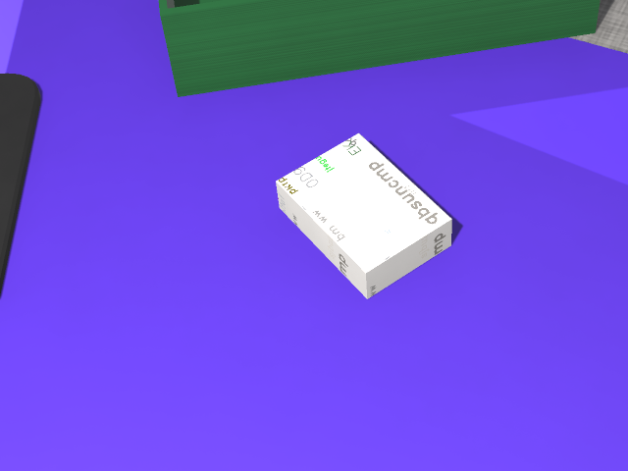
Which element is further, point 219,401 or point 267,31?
point 267,31

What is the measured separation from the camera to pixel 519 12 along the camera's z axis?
83.3cm

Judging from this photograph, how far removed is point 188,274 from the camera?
0.747 m

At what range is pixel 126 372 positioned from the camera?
70.5 centimetres

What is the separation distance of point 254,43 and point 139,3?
14.0 cm

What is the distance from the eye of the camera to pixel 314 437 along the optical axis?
0.669 m

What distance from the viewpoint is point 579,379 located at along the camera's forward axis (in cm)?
68.1

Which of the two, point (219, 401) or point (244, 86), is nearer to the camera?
point (219, 401)

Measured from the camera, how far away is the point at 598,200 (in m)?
0.762

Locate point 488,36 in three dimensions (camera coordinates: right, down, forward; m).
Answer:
(0.122, -0.139, 0.846)

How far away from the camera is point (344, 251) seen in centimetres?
71.6

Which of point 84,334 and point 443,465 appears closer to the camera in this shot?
point 443,465

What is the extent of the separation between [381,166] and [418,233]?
5.9cm

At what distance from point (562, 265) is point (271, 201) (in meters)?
0.189

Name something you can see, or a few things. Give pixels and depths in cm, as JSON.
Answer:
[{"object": "box", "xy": [364, 215], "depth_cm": 73.2}]

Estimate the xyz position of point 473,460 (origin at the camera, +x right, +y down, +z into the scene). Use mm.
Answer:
(86, 122, 653)

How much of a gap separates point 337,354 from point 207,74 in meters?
0.240

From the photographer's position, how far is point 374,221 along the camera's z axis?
72.8 cm
